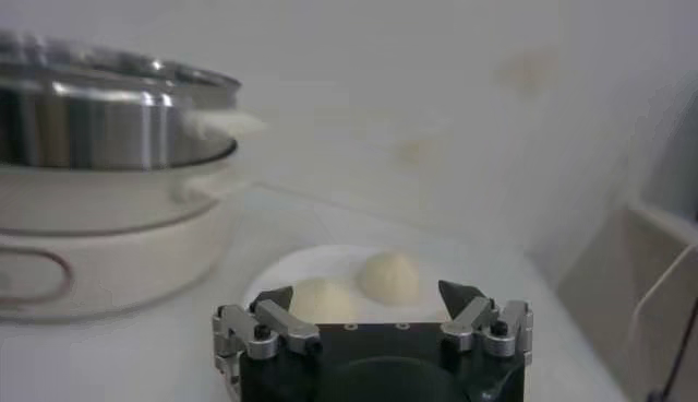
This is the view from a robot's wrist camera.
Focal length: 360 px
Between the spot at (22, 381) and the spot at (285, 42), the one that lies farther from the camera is the spot at (285, 42).
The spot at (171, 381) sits 28.3 centimeters from the camera.
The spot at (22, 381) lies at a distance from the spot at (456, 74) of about 63.5 centimeters.
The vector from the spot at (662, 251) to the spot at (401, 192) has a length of 46.2 centimeters.
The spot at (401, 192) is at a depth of 67.7 centimeters.
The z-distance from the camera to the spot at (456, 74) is 60.0 centimeters.
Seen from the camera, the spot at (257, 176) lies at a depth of 69.9 centimeters.
